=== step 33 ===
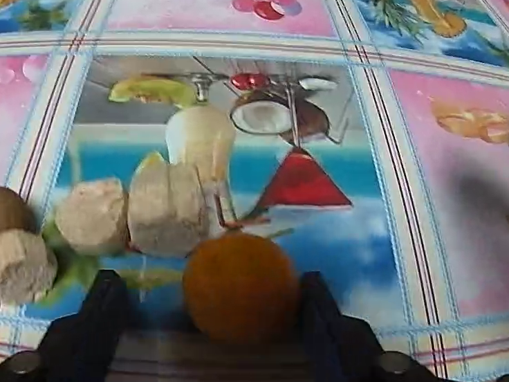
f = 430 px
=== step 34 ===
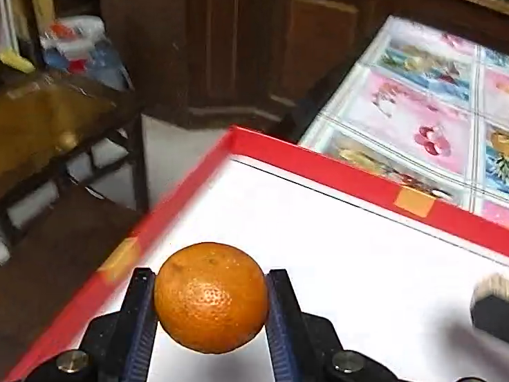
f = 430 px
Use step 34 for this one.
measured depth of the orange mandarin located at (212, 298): 4.0 inches.
